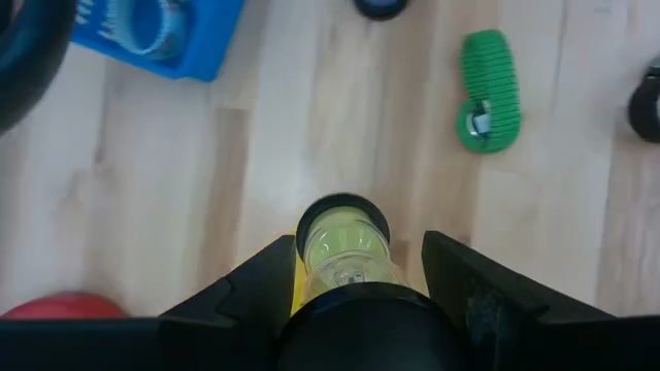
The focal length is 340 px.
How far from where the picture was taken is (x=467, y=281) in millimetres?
76

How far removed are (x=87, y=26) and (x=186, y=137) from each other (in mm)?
103

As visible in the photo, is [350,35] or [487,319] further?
[350,35]

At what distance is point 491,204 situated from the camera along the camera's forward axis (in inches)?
9.44

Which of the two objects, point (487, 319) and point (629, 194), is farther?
point (629, 194)

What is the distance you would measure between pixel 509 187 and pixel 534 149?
0.032 meters

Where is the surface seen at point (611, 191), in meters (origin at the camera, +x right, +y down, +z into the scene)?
(0.195, 0.002, 0.231)

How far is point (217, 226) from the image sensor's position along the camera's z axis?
26.1 centimetres

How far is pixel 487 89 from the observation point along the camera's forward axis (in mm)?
208

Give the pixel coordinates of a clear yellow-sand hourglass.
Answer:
[343, 242]

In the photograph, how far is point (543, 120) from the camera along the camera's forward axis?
23.7 cm

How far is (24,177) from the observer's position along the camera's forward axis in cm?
28.0

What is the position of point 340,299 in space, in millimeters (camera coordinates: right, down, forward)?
(2, 23, 70)

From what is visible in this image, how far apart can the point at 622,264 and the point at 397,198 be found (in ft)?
0.527

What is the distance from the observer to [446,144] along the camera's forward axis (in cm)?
24.5

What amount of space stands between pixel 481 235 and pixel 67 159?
0.336 m

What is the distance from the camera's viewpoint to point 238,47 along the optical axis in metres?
0.264

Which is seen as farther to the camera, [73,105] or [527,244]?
[73,105]
